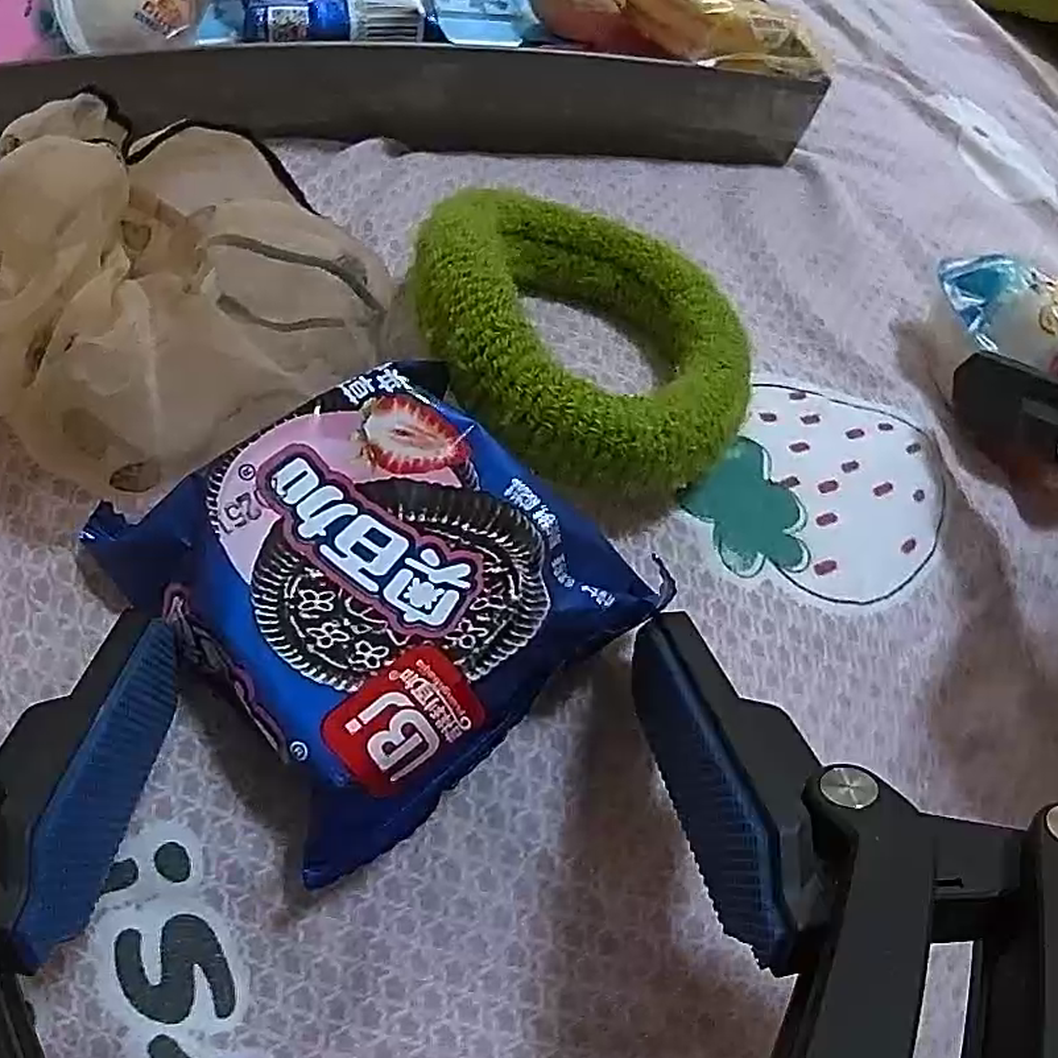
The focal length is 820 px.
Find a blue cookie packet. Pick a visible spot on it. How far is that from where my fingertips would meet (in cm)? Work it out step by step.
Where the fingertips would meet: at (412, 624), depth ~ 13.1 cm
Blue cookie packet: at (371, 575), depth ~ 10.9 cm
Ahead = object depth - fingertip depth = 10.9 - 13.1 = -2.2 cm
Right of the fingertips ~ -0.6 cm
Down from the fingertips ~ -1.2 cm
Straight-line distance = sqrt(ahead**2 + right**2 + down**2) = sqrt((-2.2)**2 + (-0.6)**2 + (-1.2)**2) = 2.6 cm
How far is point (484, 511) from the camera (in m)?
0.116
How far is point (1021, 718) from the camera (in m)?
0.124
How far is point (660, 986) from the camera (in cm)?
9.2
